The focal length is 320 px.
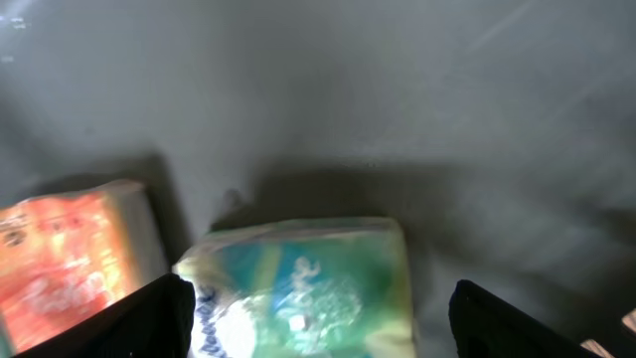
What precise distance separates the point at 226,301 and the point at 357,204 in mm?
55

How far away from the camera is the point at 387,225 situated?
0.368 feet

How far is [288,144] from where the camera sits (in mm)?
118

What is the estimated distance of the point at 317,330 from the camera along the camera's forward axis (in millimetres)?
100

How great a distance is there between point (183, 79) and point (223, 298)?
0.078 meters

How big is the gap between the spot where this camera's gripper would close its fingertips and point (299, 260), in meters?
0.011

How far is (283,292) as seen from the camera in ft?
0.325

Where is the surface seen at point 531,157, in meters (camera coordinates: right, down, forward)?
(0.073, -0.008, 0.111)

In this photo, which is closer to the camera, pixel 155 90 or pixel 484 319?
pixel 484 319

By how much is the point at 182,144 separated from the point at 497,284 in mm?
129

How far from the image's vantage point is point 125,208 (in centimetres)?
11.3

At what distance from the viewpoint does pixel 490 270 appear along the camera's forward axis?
0.119 metres

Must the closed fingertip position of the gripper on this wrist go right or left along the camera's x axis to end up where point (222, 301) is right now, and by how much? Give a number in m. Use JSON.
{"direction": "left", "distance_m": 0.029}

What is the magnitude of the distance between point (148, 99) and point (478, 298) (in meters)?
0.126

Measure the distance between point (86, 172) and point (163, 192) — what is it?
3.2 cm

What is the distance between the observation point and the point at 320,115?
11.6 cm

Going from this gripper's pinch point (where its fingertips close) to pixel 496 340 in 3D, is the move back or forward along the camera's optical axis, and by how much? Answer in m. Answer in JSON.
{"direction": "back", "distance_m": 0.023}

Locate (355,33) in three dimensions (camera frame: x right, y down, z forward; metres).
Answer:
(0.012, -0.050, 0.110)

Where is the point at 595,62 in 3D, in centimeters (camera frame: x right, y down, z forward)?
(9.0, -3.8, 10.4)

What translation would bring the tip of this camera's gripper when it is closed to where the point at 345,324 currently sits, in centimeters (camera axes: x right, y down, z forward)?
(0.9, 1.1, 0.5)

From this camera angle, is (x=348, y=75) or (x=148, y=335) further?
(x=348, y=75)

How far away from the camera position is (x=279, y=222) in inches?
4.85

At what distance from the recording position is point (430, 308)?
124mm

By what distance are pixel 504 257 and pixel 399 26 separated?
9.0 cm
